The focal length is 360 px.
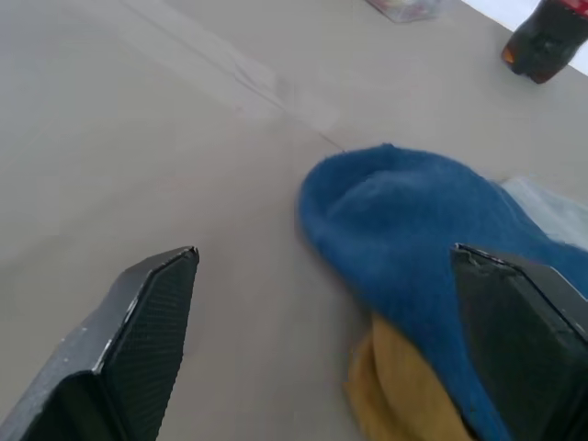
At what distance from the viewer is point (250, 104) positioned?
23.0 centimetres

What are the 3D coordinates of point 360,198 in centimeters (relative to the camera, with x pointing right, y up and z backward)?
(3.0, 0.9, -15.5)

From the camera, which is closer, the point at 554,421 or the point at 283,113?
the point at 554,421

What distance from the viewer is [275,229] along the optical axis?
0.569 feet

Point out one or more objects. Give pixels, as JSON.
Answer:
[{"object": "blue sock", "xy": [431, 240]}]

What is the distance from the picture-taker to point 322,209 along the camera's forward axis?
156 millimetres

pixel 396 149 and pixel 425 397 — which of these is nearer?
pixel 425 397

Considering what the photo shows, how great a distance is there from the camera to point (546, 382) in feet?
0.205

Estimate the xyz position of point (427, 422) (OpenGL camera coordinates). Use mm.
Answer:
(42, -61, -109)

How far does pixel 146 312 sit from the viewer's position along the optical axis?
6.8 centimetres

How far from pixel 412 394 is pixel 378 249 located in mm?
52

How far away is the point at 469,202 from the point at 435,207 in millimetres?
16

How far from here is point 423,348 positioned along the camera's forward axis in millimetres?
120

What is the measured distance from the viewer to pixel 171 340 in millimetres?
79

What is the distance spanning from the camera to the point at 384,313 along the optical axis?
127 mm

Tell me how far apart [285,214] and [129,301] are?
0.390ft

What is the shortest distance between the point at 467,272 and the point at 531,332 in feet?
0.082

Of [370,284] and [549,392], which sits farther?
[370,284]
